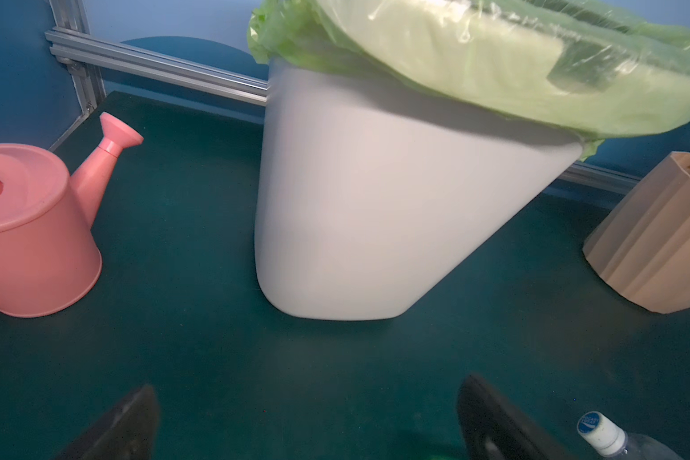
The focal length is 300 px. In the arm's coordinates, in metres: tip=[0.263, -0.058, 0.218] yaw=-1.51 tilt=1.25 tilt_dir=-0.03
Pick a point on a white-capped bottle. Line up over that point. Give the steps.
White-capped bottle: at (642, 444)
Spot straight below the gripper: below the image
Gap right in the image ≈ 0.389 m
Gap up in the image ≈ 0.025 m
Image right, in the arm's axes = (cos(yaw), sin(yaw)) = (cos(-1.51), sin(-1.51)) = (0.061, -0.998)
Image up, in the arm's axes = (-sin(yaw), cos(yaw)) = (0.998, 0.061)
Move = gap right · image right + gap up · image up = 0.389 · (0.061, -0.998) + 0.025 · (0.998, 0.061) = (0.049, -0.387) m
New position = tip + move = (0.263, -0.058) + (0.049, -0.387) = (0.312, -0.445) m
Length of the move = √(0.049² + (-0.387)²) = 0.390 m
Already lined up (within 0.02 m)? 0.390 ≥ 0.02, so no
